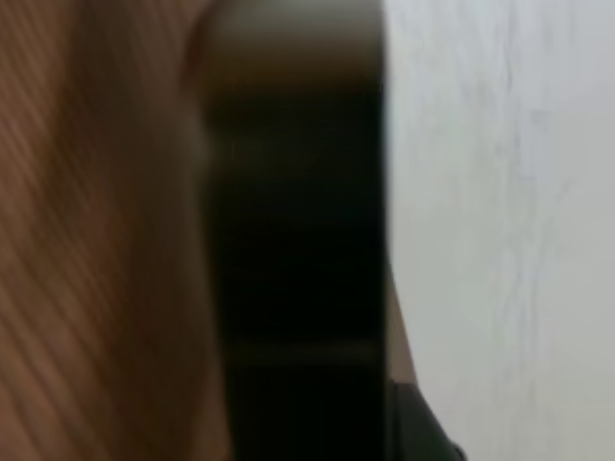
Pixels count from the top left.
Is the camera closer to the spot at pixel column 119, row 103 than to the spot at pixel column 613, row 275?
yes
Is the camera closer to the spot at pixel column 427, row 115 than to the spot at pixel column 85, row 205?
no
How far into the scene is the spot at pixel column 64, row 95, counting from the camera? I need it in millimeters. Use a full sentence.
The camera sees the spot at pixel column 64, row 95 at a depth of 330 millimeters.
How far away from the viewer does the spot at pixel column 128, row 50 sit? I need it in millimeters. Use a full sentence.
The distance between the lens and the spot at pixel column 128, row 50 is 352 millimeters.
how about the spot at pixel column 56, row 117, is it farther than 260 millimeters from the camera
yes
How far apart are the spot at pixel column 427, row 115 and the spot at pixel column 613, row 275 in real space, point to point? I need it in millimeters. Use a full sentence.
The actual distance between the spot at pixel column 427, row 115 and the spot at pixel column 613, row 275 is close to 212 millimeters.
